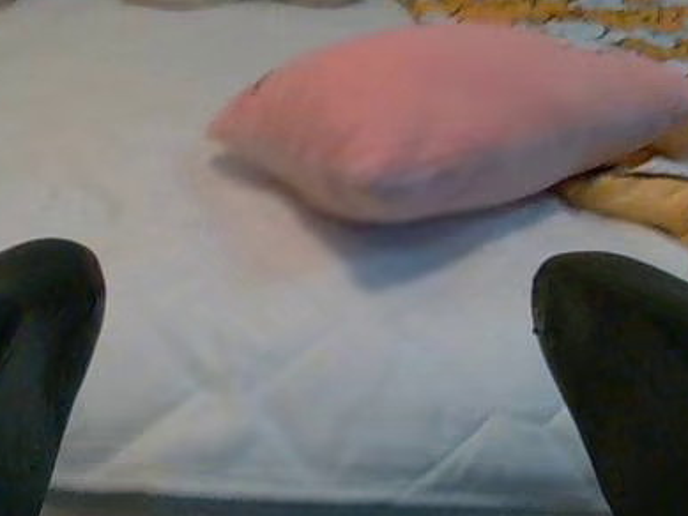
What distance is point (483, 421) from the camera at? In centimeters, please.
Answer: 47.0 cm
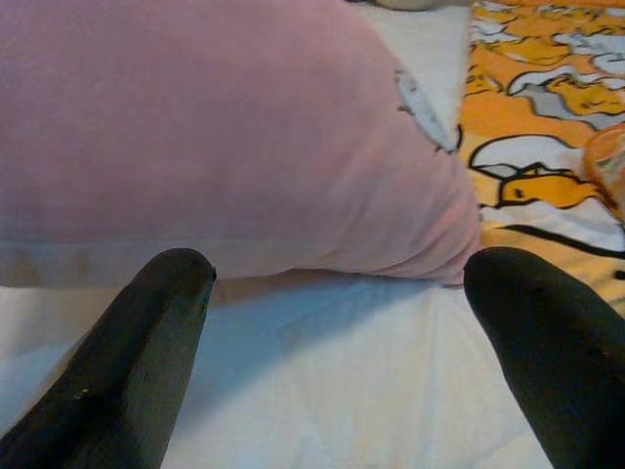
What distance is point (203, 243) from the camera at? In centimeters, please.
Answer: 16.8 cm
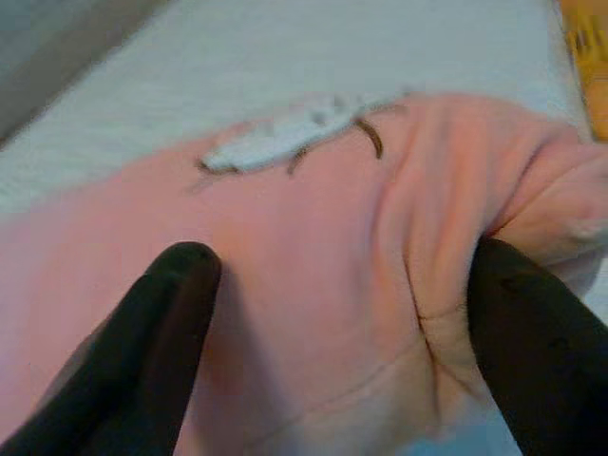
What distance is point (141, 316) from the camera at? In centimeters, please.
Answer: 6.7 cm
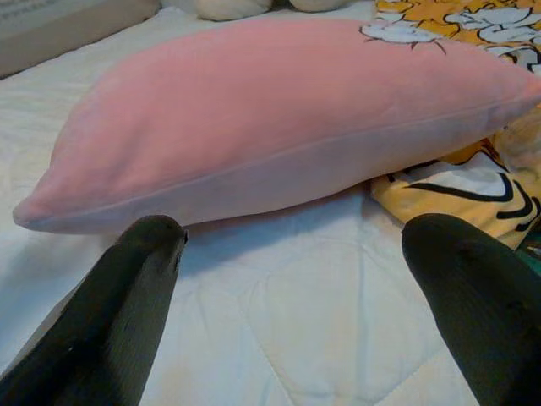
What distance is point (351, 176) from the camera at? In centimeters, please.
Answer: 29.4 cm
